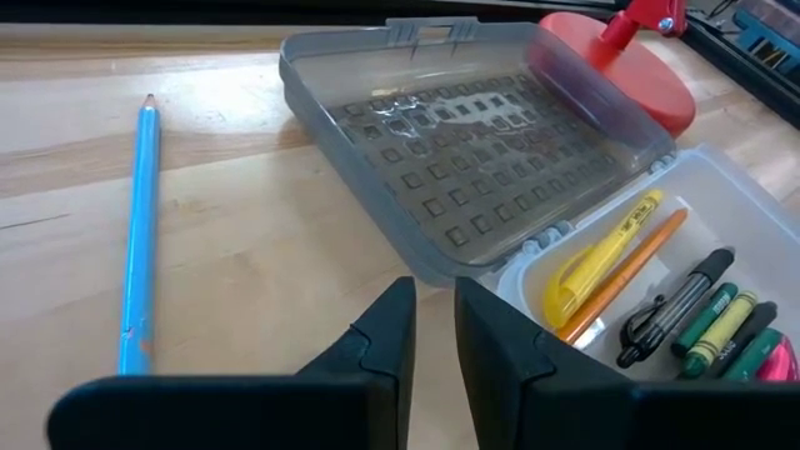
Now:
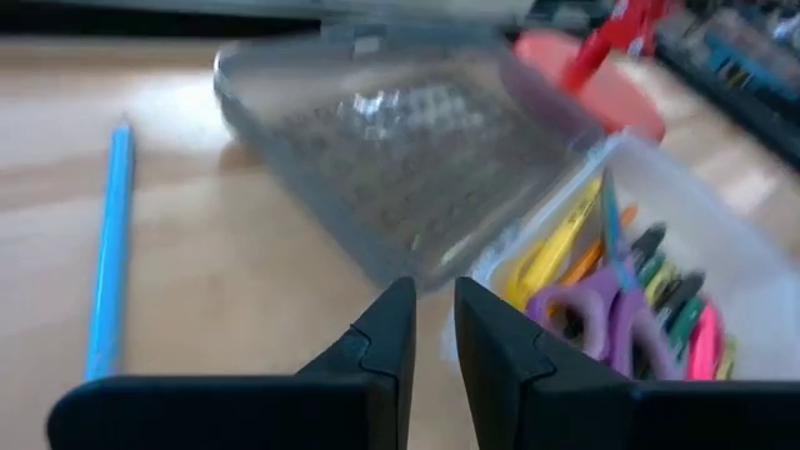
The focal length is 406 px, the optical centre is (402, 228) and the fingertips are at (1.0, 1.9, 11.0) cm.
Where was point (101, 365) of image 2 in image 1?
[131, 343]
